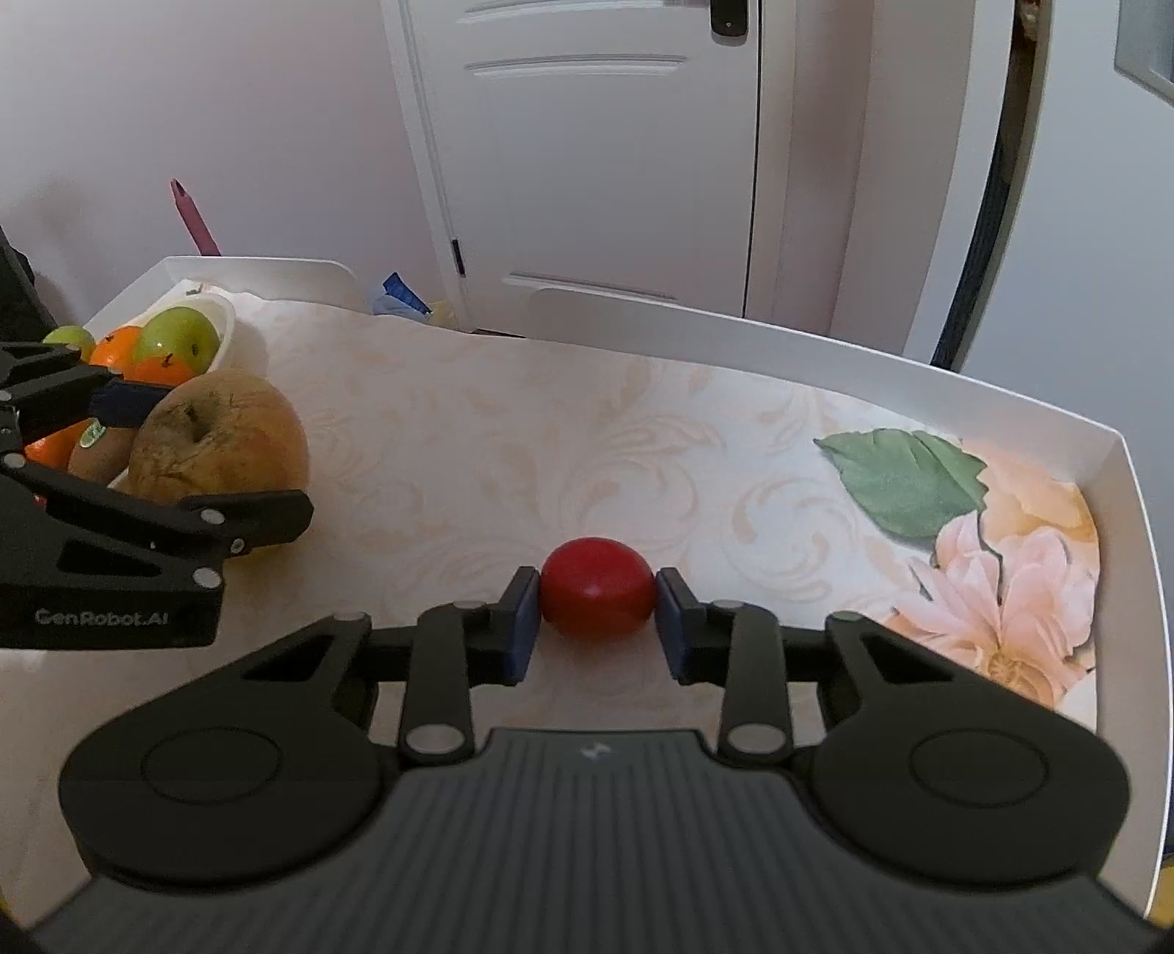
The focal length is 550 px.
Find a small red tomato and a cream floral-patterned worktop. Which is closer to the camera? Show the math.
Small red tomato: pixel (596, 599), depth ≈ 12.9 cm
Cream floral-patterned worktop: pixel (557, 439), depth ≈ 21.6 cm
Compare the depths: 12.9 < 21.6
Closer to the camera: small red tomato
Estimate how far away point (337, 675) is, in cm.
6.7
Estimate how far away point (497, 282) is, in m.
1.405
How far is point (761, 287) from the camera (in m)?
1.113
